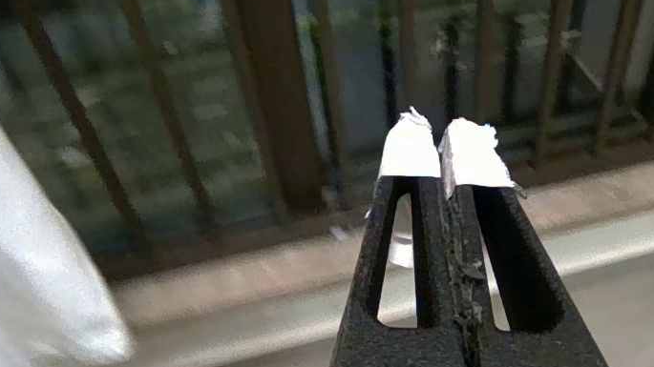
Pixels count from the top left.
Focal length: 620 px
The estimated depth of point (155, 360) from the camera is 130 centimeters.
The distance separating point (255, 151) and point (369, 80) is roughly 25 centimeters.
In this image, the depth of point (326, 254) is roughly 121 centimeters.
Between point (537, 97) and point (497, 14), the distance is 22 centimeters.
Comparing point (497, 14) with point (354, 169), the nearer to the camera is point (497, 14).
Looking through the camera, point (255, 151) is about 111 centimeters away.
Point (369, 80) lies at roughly 102 centimeters from the camera.
